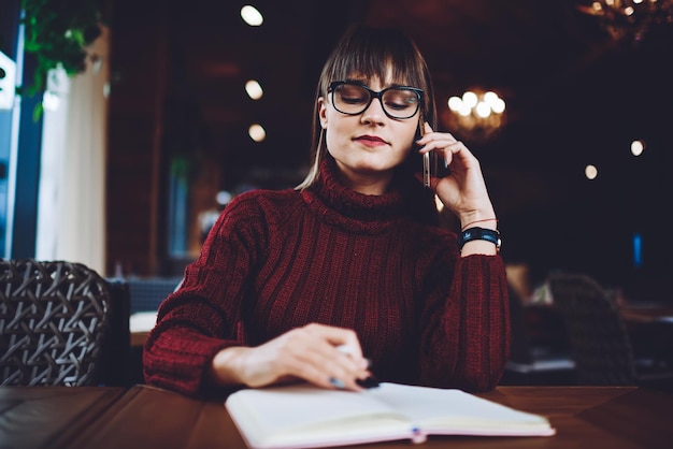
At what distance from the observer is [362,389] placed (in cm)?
70

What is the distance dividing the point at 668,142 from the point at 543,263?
588 cm

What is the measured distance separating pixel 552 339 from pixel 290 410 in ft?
15.7

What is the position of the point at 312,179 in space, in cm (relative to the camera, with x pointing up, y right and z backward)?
(12, -6, -134)

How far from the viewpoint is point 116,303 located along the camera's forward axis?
4.34 ft

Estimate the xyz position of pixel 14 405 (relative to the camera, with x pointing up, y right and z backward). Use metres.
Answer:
(-0.27, -0.48, -0.77)

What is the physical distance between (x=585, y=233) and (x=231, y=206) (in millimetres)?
9965

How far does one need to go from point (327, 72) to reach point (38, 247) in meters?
2.93

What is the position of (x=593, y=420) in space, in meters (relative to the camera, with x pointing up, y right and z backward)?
(-0.30, 0.39, -0.79)

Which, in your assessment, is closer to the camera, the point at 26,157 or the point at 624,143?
the point at 26,157

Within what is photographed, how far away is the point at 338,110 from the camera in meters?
1.17

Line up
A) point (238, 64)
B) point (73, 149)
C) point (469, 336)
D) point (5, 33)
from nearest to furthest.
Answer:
point (469, 336) < point (5, 33) < point (73, 149) < point (238, 64)

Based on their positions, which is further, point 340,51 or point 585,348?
point 585,348

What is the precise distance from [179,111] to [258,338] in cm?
641

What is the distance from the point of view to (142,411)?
742 mm

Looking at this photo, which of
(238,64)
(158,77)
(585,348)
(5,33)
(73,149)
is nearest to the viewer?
(5,33)

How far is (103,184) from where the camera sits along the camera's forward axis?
13.5ft

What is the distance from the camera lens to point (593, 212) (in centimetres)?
960

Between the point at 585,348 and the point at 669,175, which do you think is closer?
the point at 585,348

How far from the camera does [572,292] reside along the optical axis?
8.62ft

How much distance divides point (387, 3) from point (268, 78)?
2834mm

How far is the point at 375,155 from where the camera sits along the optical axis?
1.18 m

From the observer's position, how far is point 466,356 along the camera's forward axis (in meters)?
1.04
